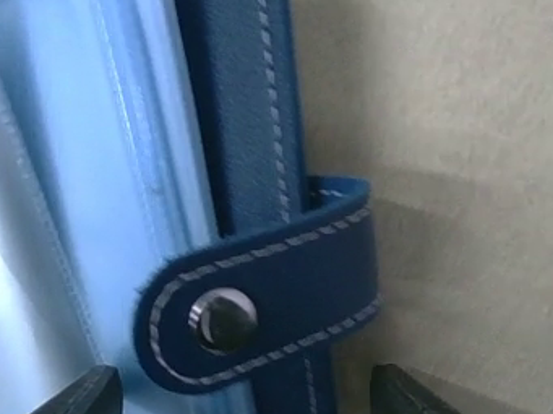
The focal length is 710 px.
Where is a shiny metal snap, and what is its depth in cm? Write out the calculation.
Location: (222, 319)
Opposite edges: (201, 342), (247, 296)
Size in pixels = sqrt((247 - 201)^2 + (342 - 296)^2) = 65 px
Real size: about 1.1 cm
Depth = focal length * real size / size in pixels = 710 * 1.1 / 65 = 12.0 cm
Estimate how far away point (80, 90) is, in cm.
12.1
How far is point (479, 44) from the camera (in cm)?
12.1
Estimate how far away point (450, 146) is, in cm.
12.9
